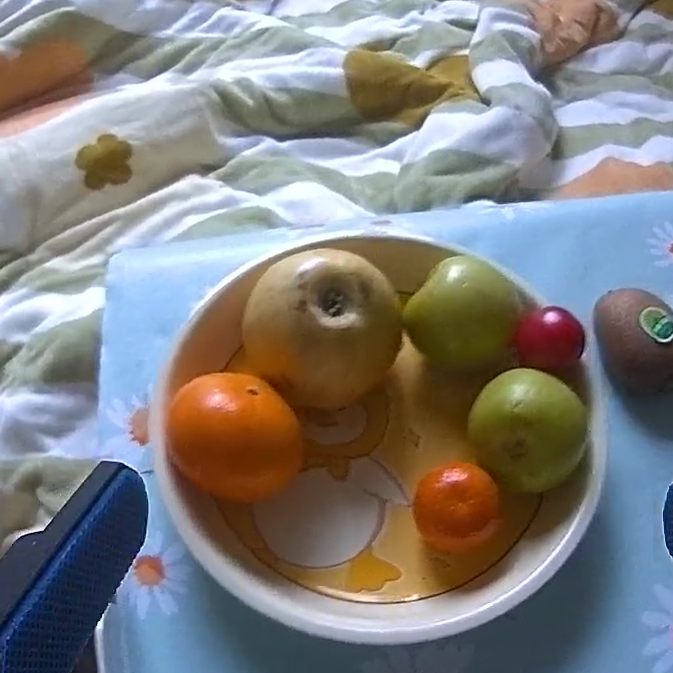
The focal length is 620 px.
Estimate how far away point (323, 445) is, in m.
0.27
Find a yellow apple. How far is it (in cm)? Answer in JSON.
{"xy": [323, 327], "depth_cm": 24.7}
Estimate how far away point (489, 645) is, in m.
0.23
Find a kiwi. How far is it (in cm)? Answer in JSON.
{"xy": [644, 340], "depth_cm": 29.4}
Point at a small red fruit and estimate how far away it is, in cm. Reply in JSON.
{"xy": [551, 338], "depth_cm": 26.5}
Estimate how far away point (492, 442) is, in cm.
24.2
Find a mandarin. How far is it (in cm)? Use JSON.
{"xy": [459, 508], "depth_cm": 22.9}
